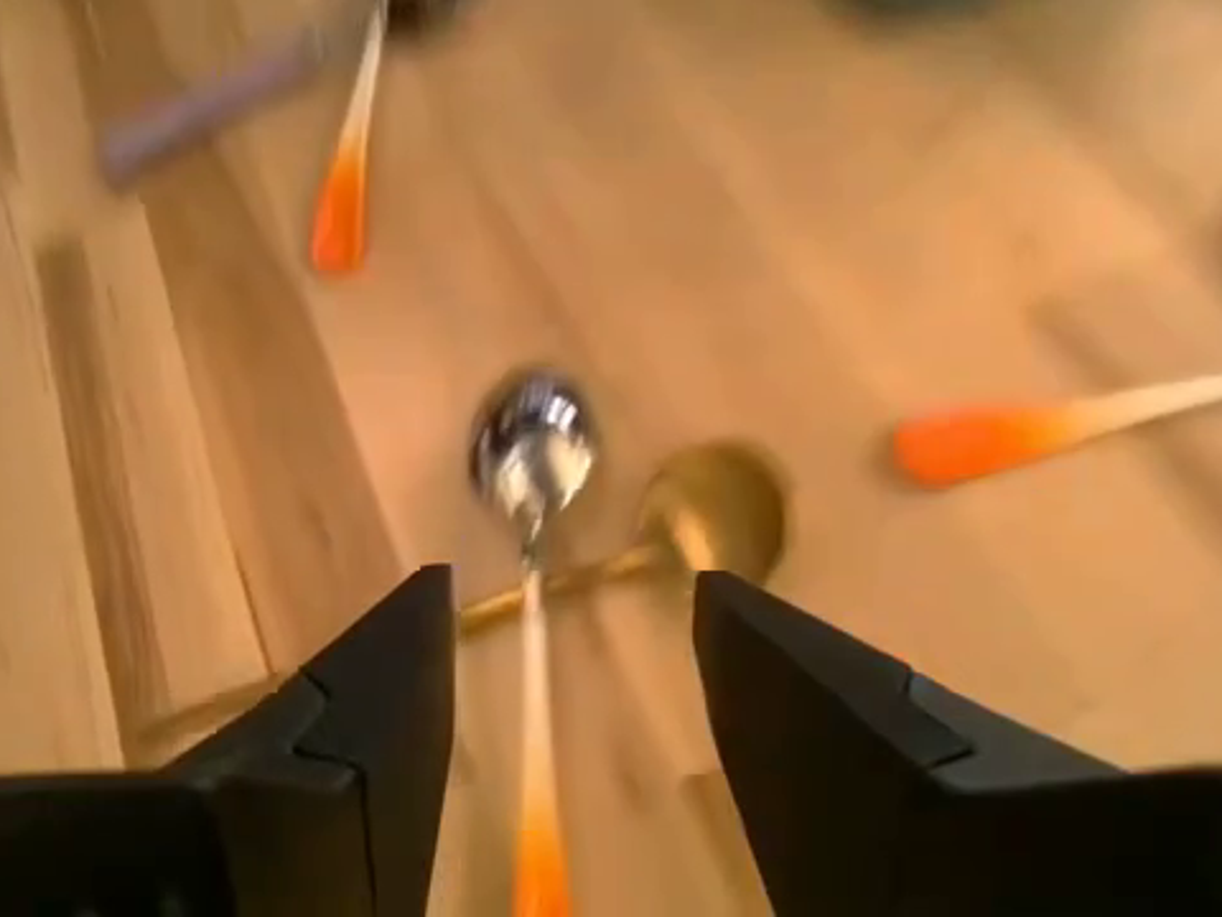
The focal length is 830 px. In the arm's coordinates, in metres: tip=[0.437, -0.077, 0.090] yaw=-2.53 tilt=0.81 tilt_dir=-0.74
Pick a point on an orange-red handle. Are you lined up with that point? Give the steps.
Orange-red handle: pixel (533, 454)
Spot straight below the gripper: (649, 704)
Offset right in the image ≈ -0.027 m
Offset up in the image ≈ 0.063 m
Image right, in the arm's axes = (cos(yaw), sin(yaw)) = (cos(-2.53), sin(-2.53)) = (-0.819, -0.574)
Image up, in the arm's axes = (-sin(yaw), cos(yaw)) = (0.574, -0.819)
Move = offset right · image right + offset up · image up = -0.027 · (-0.819, -0.574) + 0.063 · (0.574, -0.819) = (0.058, -0.036) m
Target = tip + move = (0.437, -0.077) + (0.058, -0.036) = (0.495, -0.113) m
Length of the move = √(0.058² + (-0.036)²) = 0.068 m
Lined up (within 0.02 m)? 0.068 ≥ 0.02, so no
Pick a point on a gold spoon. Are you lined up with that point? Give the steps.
Gold spoon: pixel (711, 505)
Spot straight below the gripper: (649, 704)
Offset right in the image ≈ 0.018 m
Offset up in the image ≈ 0.043 m
Image right, in the arm's axes = (cos(yaw), sin(yaw)) = (cos(-2.53), sin(-2.53)) = (-0.819, -0.574)
Image up, in the arm's axes = (-sin(yaw), cos(yaw)) = (0.574, -0.819)
Move = offset right · image right + offset up · image up = 0.018 · (-0.819, -0.574) + 0.043 · (0.574, -0.819) = (0.010, -0.046) m
Target = tip + move = (0.437, -0.077) + (0.010, -0.046) = (0.447, -0.123) m
Length of the move = √(0.010² + (-0.046)²) = 0.047 m
Lined up (within 0.02 m)? 0.047 ≥ 0.02, so no
